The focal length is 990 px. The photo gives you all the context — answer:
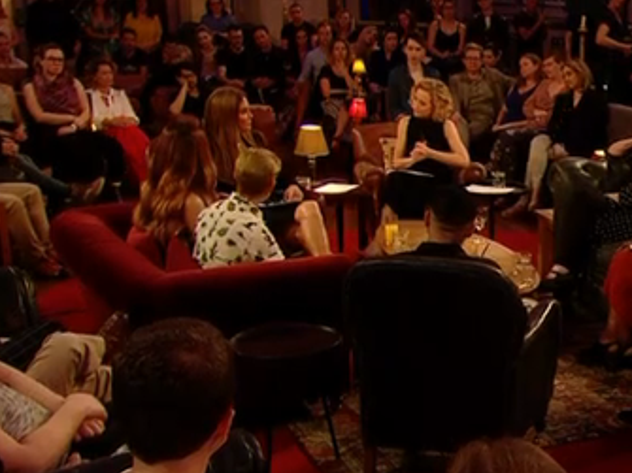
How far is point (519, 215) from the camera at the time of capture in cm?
722

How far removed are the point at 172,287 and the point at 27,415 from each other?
0.88 meters

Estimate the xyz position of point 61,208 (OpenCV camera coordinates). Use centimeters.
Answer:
(-174, -19, 718)

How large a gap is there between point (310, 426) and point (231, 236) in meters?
0.83

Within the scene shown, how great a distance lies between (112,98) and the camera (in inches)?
307

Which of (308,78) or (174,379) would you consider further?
(308,78)

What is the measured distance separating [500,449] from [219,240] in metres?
2.69

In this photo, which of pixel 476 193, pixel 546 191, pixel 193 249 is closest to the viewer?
pixel 193 249

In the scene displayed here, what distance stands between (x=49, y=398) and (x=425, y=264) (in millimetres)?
1141

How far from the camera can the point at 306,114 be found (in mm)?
8795

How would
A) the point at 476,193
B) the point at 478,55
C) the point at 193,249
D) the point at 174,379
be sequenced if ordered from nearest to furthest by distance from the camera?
the point at 174,379 < the point at 193,249 < the point at 476,193 < the point at 478,55

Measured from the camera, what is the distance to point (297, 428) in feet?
13.0

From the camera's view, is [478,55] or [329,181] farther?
[478,55]

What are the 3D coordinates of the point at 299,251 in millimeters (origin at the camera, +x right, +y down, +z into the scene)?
(-78, 74, 4880)

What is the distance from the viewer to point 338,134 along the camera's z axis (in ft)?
26.3

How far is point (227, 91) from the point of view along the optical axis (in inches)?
213

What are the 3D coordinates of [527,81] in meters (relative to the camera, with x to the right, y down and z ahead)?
(1.69, -1.25, 7.86)

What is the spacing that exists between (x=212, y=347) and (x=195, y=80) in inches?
273

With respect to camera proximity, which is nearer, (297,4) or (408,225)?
(408,225)

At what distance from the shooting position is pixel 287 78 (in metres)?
10.4

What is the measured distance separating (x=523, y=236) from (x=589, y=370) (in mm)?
2402

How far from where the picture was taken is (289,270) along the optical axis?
367cm

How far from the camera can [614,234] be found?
4.71 meters
